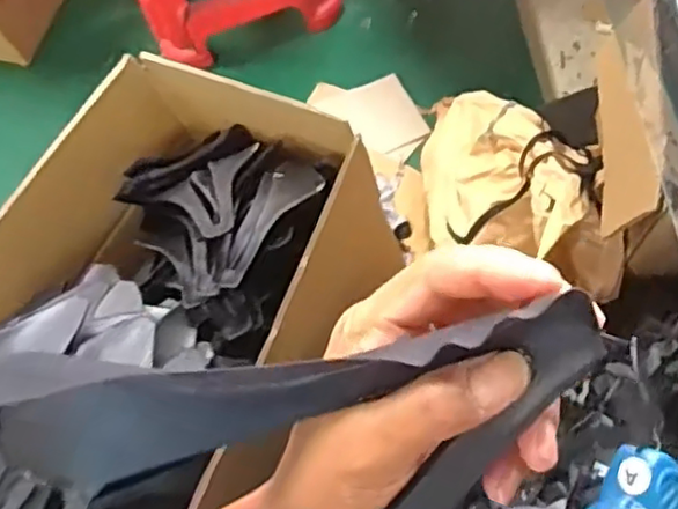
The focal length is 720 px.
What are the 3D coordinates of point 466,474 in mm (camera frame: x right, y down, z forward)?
(41, 68, 223)

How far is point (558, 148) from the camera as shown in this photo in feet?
3.466

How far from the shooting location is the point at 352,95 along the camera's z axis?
1616 mm

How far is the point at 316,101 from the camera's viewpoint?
1629mm

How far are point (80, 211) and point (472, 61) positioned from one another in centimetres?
104.8

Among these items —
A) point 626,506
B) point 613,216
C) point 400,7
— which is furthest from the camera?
point 400,7

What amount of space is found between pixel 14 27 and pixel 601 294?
1.430 m

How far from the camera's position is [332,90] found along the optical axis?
66.08 inches

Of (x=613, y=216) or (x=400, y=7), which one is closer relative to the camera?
(x=613, y=216)

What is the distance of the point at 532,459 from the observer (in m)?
0.212

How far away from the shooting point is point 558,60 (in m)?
1.334

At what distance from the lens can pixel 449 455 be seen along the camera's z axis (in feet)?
0.731

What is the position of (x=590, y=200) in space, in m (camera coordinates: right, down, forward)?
(0.370, -0.079, 1.000)

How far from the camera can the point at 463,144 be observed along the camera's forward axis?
1.240 metres

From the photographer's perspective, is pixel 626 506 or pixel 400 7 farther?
pixel 400 7

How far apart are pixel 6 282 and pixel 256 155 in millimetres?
330

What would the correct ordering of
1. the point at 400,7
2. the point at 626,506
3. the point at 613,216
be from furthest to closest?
the point at 400,7, the point at 613,216, the point at 626,506

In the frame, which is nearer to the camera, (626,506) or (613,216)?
(626,506)

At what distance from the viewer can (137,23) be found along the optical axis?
2.019m

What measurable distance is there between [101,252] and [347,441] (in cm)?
89.1

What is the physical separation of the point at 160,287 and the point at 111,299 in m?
0.066

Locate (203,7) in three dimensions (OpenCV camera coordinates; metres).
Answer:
(-0.266, -0.523, 1.605)

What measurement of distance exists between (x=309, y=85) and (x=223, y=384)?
1609 mm
